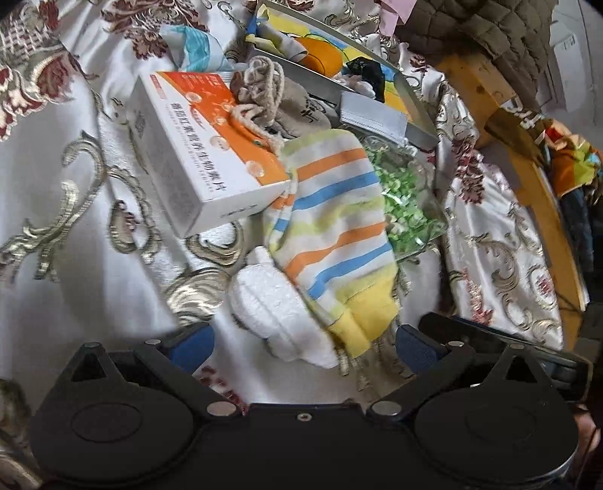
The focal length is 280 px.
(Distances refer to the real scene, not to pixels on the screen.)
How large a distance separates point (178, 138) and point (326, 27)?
19.42 inches

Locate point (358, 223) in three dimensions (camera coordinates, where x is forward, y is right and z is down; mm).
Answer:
(233, 44, -31)

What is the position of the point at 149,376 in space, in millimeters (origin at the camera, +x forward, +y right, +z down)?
(76, -51, 38)

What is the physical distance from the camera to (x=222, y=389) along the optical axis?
139 millimetres

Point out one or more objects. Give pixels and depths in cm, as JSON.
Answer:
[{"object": "white fluffy sock", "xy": [279, 313], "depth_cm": 17.0}, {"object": "striped sock", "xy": [332, 230], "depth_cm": 23.3}, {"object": "grey tray", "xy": [421, 133], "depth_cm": 41.1}, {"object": "beige drawstring pouch", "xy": [274, 101], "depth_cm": 19.6}, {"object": "grey mask", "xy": [372, 120], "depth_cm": 27.9}]

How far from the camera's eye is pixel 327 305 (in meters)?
0.200

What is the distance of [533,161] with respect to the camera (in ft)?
1.505

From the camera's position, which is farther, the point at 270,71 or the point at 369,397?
the point at 369,397

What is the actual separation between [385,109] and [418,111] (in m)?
0.265

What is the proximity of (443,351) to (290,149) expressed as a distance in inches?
7.37

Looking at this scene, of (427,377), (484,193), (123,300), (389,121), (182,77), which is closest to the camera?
(427,377)

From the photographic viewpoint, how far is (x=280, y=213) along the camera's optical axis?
0.694 feet

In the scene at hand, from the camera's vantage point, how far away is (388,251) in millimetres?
251

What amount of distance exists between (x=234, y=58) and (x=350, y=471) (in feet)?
1.306

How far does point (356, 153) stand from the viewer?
8.75 inches

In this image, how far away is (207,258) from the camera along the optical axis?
0.561 feet

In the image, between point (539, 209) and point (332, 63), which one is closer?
point (332, 63)

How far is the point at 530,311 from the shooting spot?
14.16 inches
